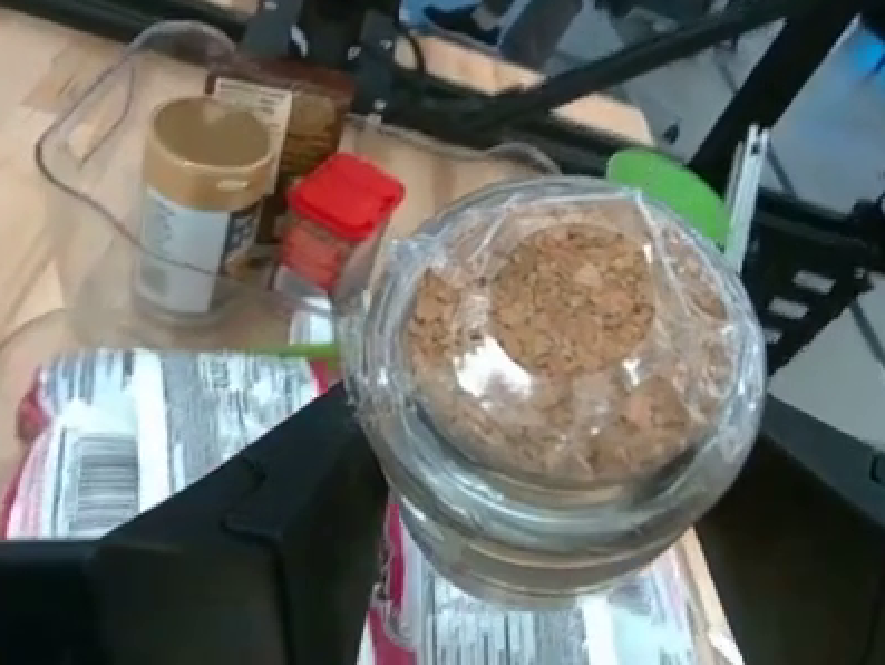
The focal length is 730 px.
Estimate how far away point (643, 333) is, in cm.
6.6
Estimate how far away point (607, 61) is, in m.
0.595
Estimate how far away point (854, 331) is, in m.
2.276
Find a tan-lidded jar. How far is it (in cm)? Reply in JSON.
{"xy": [210, 166], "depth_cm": 32.6}
